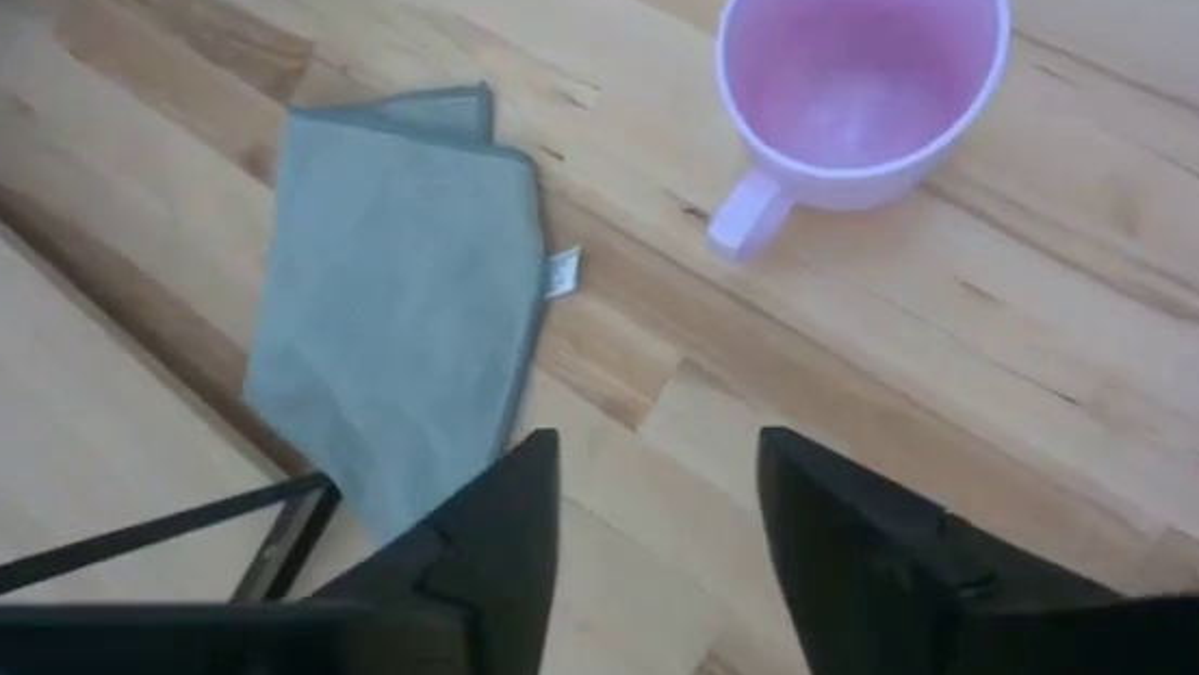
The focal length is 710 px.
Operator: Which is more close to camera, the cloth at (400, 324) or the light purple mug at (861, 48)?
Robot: light purple mug
